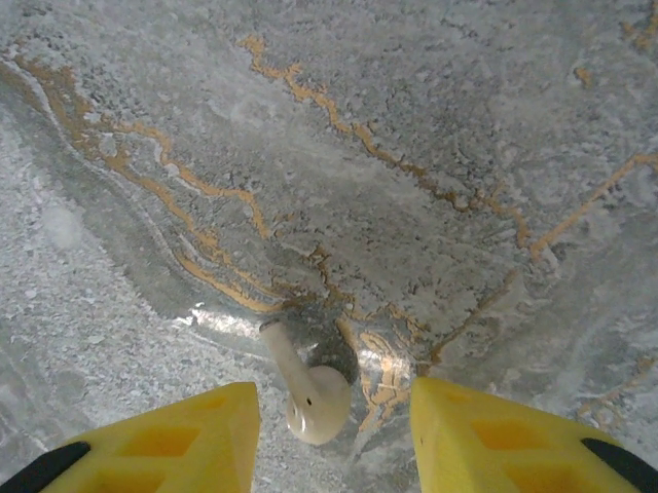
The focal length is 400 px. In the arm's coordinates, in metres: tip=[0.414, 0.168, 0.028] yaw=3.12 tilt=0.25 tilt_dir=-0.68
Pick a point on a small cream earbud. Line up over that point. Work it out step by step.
Small cream earbud: at (321, 394)
Going straight down, the gripper lands at: (337, 392)
Offset right in the picture: about -0.004 m
Offset up in the picture: about -0.001 m
Picture right, in the arm's axes = (cos(yaw), sin(yaw)) = (cos(3.12), sin(3.12)) = (-1.000, 0.022)
Picture up, in the arm's axes = (-sin(yaw), cos(yaw)) = (-0.022, -1.000)
Move = offset right * picture right + offset up * picture up = -0.004 * (-1.000, 0.022) + (-0.001) * (-0.022, -1.000) = (0.004, 0.001) m
Goal = tip + move = (0.414, 0.168) + (0.004, 0.001) = (0.418, 0.169) m
Length of the move = sqrt(0.004^2 + 0.001^2) = 0.004 m
Lined up before moving (within 0.02 m)? 0.004 < 0.02, so yes
